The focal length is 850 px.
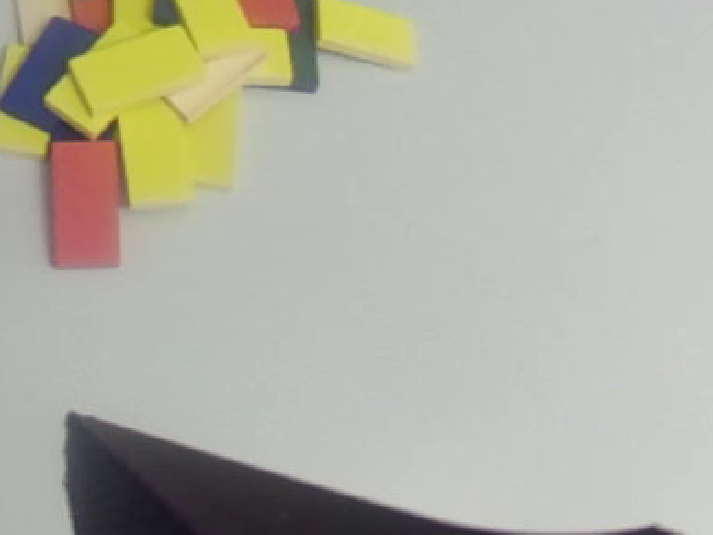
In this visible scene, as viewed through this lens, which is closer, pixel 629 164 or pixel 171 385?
pixel 171 385

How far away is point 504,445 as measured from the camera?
0.946 feet

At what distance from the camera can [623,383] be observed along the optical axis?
313mm

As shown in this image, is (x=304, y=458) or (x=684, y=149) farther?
(x=684, y=149)

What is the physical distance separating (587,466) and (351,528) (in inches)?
9.57

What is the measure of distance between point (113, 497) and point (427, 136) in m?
0.241

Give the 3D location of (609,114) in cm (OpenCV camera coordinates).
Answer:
(11.5, -6.2, 35.5)

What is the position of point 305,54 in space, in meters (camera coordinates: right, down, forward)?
(-0.017, -0.078, 0.308)

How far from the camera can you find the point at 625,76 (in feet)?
1.203

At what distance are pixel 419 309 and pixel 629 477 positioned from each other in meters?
0.107

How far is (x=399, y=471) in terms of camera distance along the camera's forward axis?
273mm

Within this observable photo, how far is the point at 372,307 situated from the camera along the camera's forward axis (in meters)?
0.288

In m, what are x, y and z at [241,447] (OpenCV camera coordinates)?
(-0.034, 0.056, 0.258)

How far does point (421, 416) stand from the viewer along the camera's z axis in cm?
28.2

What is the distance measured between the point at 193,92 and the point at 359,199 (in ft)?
0.228

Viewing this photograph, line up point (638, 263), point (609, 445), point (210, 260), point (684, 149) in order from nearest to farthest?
point (210, 260) → point (609, 445) → point (638, 263) → point (684, 149)

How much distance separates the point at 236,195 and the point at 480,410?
113mm

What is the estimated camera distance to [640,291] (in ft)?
1.079

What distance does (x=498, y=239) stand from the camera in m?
0.314

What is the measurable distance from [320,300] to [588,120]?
0.150m

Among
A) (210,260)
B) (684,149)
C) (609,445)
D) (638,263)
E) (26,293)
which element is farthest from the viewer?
(684,149)

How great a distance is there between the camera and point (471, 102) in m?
0.332
